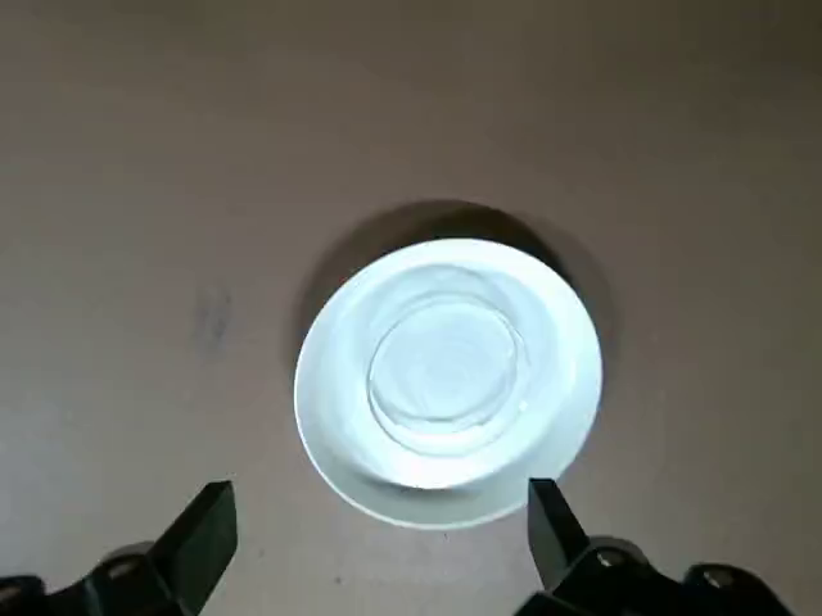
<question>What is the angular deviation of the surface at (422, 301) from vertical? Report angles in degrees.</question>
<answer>~85°</answer>
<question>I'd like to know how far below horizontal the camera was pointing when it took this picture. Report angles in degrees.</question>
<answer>~73°</answer>
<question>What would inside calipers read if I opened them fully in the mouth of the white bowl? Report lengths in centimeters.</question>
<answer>~18 cm</answer>
